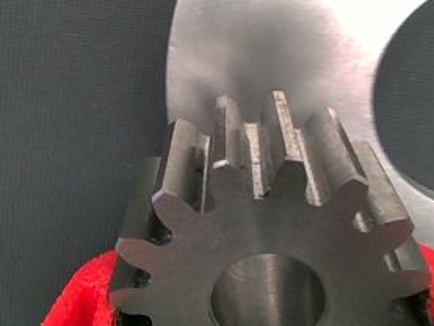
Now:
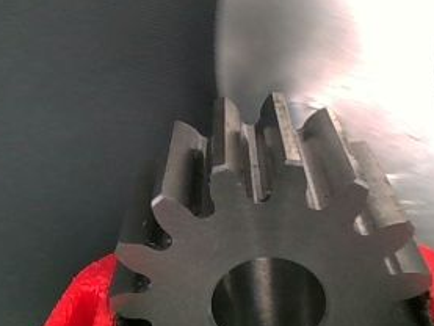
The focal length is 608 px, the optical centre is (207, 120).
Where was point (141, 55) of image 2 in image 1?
[105, 142]
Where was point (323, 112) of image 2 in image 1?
on the gripper
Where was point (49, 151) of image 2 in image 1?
[35, 237]
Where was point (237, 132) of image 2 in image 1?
on the gripper
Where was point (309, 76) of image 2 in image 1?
hidden
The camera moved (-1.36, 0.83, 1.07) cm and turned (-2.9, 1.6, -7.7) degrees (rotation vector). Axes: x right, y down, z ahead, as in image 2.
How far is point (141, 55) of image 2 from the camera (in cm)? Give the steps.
Match in image 1: (105, 142)
Lens distortion: small
With the camera's turn undone = (105, 142) rotated by (2.9, -1.6, 7.7) degrees = (88, 96)
Shift in x = 88 - 141 = -53 px
Pixels from centre = 88 - 207 = -119 px
Depth = (focal length * move right - pixels from centre * move ahead) / shift = (608 * (-1.36) - (-119) * 1.07) / (-53) = (-826.88 - (-127.33)) / (-53) = -699.55 / (-53) = 13.2 cm
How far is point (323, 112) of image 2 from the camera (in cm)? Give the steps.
Match in image 1: it moves with the camera, so can't triangulate
Depth by eye ~ 9.7 cm
